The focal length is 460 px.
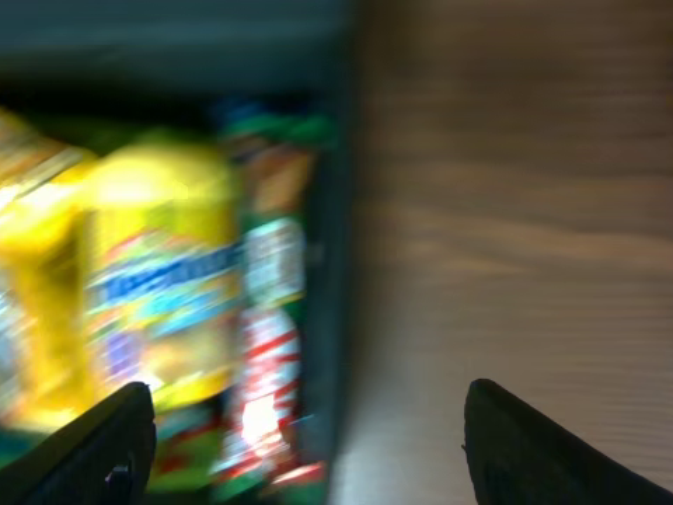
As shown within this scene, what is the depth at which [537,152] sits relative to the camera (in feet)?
0.70

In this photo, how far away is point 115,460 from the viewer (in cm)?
7.9

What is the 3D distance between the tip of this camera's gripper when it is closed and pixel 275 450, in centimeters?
10.1

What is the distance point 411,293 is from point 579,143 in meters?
0.10

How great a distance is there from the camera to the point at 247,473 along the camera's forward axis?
0.19 metres

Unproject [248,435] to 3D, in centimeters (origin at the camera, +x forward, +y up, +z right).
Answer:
(18.1, -7.4, -3.5)

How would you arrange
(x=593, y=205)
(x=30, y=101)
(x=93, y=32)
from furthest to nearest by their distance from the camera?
(x=593, y=205)
(x=30, y=101)
(x=93, y=32)

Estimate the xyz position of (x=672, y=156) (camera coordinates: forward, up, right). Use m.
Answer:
(0.211, 0.043, 0.148)

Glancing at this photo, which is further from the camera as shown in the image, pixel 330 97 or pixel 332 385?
pixel 332 385

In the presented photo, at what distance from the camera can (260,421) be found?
17.8 centimetres

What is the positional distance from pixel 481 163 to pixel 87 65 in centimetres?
17.0

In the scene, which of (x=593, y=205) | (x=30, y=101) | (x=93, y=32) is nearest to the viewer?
(x=93, y=32)

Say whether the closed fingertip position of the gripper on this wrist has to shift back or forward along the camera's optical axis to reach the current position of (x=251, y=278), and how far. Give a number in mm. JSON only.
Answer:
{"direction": "forward", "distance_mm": 66}

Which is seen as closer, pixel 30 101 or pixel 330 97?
pixel 330 97

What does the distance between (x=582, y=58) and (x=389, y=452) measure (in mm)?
205

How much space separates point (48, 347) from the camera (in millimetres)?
167

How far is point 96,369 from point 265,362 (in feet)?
0.20

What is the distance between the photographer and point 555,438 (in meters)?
0.07

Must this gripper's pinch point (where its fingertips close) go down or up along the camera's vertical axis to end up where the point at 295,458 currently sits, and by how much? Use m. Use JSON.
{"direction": "down", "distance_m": 0.050}

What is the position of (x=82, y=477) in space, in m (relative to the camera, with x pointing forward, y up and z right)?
(0.067, -0.035, -0.039)

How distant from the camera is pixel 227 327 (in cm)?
16.5

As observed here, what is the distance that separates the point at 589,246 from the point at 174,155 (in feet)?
0.61

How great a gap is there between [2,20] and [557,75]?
0.23 metres

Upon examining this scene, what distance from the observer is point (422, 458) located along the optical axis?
22.7cm

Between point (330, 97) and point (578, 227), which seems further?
point (578, 227)

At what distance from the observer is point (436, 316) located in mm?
222

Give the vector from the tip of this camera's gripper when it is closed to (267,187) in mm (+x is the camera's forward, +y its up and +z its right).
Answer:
(59, 57, -17)
